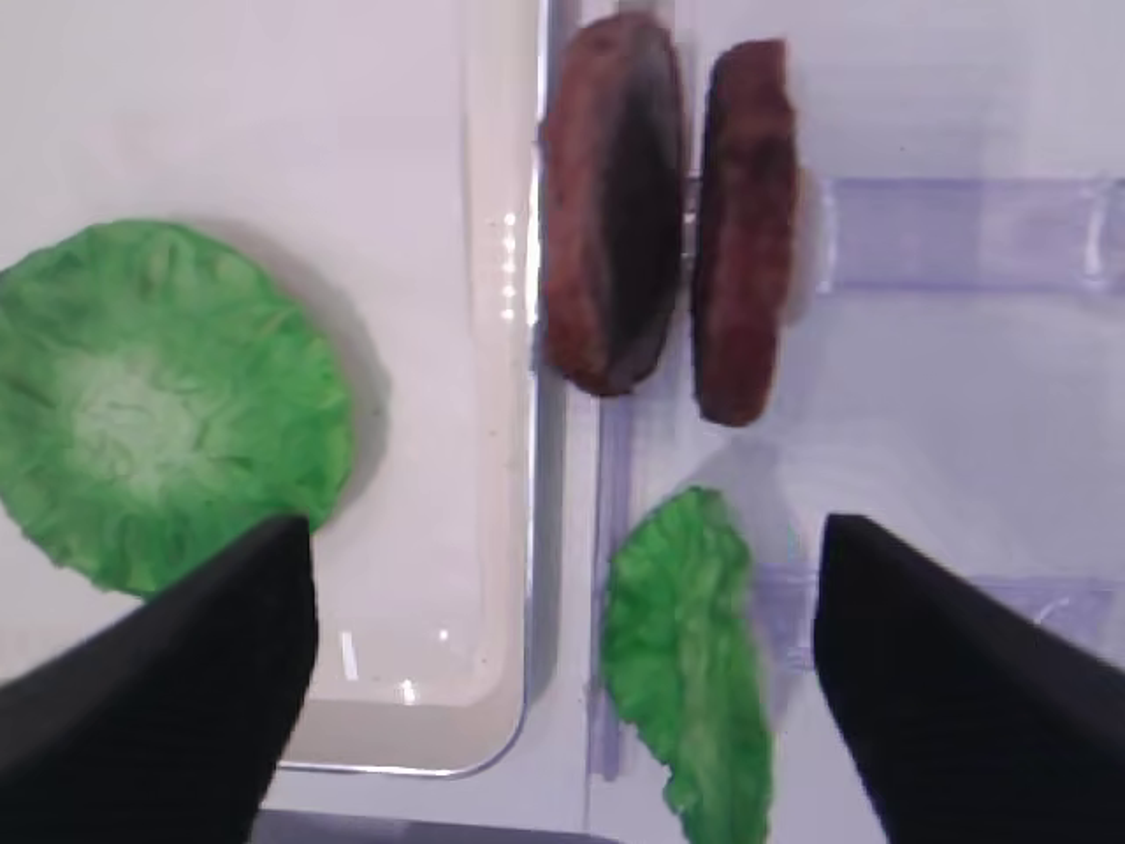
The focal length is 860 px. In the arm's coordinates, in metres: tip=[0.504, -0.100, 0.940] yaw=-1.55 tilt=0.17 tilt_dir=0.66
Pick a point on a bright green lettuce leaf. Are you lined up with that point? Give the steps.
Bright green lettuce leaf: pixel (700, 672)
Spot straight below the gripper: (599, 410)
Offset right in the image ≈ 0.028 m
Offset up in the image ≈ -0.072 m
Image right, in the arm's axes = (cos(yaw), sin(yaw)) = (cos(-1.55), sin(-1.55)) = (0.021, -1.000)
Image up, in the arm's axes = (-sin(yaw), cos(yaw)) = (1.000, 0.021)
Move = offset right × image right + offset up × image up = 0.028 × (0.021, -1.000) + (-0.072) × (1.000, 0.021) = (-0.071, -0.030) m
Target = tip + move = (0.504, -0.100) + (-0.071, -0.030) = (0.433, -0.130) m
Distance to move = √((-0.071)² + (-0.030)²) = 0.077 m
Lined up (within 0.02 m)? 0.077 ≥ 0.02, so no
